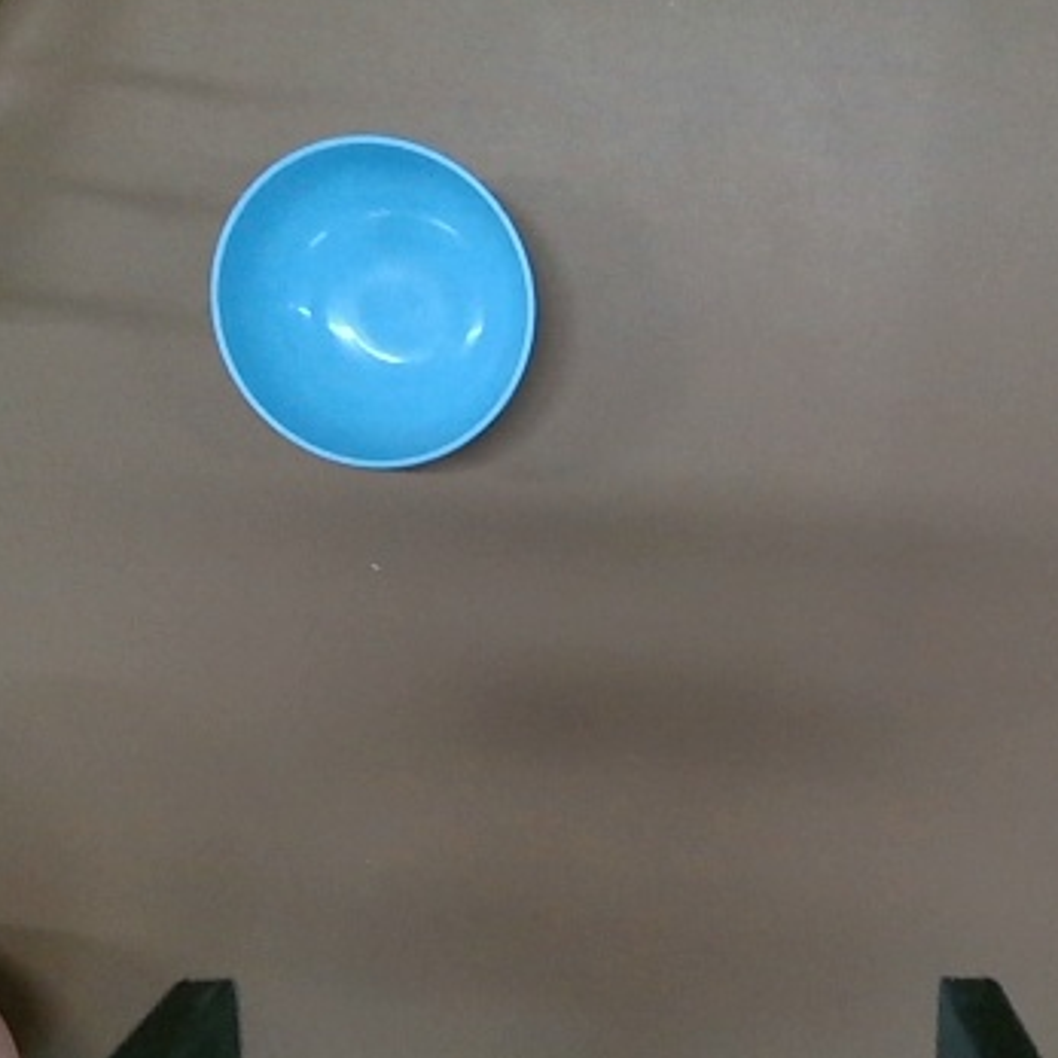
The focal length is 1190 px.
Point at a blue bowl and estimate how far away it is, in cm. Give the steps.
Location: (373, 297)
Endpoints: (375, 138), (375, 468)
Span in pixels = 468 - 138 = 330 px
True span ≈ 13.8 cm
Depth = focal length · true span / span in pixels = 1190 · 13.8 / 330 = 49.8 cm
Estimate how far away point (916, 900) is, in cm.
59.8
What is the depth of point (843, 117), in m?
0.520
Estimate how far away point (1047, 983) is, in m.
0.606
